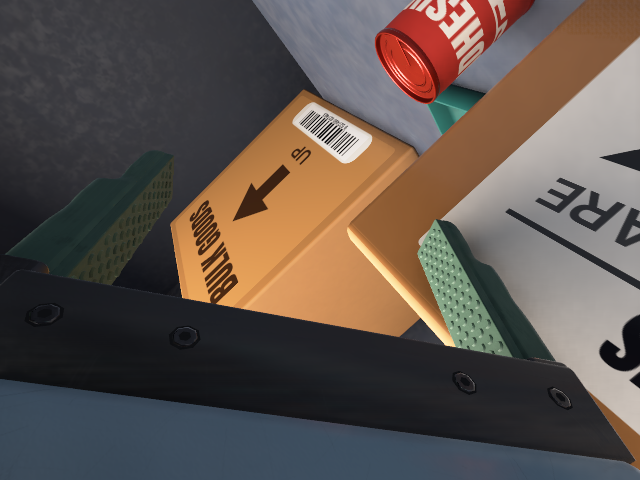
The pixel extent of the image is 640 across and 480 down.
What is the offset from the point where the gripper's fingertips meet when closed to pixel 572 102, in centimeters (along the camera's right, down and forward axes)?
(12.6, -5.2, 1.6)

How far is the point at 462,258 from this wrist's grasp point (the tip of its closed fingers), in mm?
65

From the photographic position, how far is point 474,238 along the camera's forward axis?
0.161 metres

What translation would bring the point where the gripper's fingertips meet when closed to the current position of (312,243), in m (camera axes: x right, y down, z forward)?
(-0.009, 0.020, 0.550)

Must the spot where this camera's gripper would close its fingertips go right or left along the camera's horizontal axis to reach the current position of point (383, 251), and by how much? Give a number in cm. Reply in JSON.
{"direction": "right", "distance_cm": 3.9}

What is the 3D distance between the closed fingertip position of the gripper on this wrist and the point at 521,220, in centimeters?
9.2

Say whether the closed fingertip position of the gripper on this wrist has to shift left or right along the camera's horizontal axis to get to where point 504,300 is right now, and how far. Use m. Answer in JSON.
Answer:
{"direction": "right", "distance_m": 0.066}

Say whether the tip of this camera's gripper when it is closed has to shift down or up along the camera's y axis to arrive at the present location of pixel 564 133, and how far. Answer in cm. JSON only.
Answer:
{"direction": "up", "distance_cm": 3.5}

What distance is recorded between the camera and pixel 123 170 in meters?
1.918

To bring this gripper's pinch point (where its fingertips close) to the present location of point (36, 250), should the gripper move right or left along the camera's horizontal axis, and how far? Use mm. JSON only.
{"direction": "left", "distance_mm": 58}

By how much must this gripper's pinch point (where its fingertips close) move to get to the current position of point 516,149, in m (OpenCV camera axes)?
(0.101, -0.031, 0.021)

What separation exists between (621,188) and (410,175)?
9.6cm

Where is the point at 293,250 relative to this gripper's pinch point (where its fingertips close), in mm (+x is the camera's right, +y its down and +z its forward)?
(-48, 35, 569)

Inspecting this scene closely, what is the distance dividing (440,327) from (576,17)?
18.9 centimetres

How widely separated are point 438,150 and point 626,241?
101 mm

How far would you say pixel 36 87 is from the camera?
5.233ft

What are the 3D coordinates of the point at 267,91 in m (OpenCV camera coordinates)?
(-0.297, -0.840, 2.004)

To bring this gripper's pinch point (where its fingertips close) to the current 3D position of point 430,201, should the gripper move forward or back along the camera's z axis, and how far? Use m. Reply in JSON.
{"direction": "forward", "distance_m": 0.035}

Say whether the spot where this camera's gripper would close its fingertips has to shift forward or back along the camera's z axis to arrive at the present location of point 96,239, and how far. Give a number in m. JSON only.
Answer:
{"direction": "back", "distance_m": 0.064}

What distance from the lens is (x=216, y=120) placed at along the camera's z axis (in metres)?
1.976
